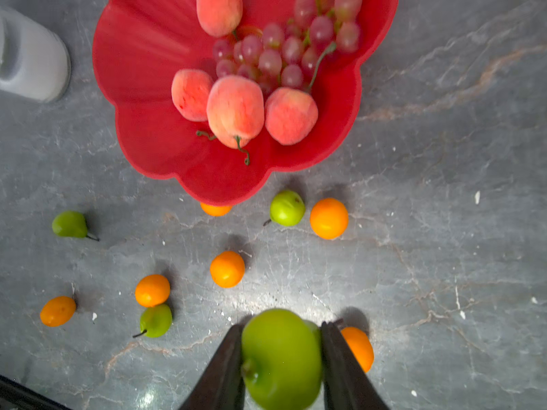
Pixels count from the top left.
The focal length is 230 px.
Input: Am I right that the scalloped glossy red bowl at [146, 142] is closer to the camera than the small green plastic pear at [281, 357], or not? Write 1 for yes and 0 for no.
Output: 0
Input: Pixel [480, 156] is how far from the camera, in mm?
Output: ~172 mm
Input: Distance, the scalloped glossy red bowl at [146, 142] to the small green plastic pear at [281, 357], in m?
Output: ~0.215 m
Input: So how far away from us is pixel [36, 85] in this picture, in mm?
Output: ~276 mm
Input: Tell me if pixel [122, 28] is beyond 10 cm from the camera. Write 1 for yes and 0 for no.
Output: 1
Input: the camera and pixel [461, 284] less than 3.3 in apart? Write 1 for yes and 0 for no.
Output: 0
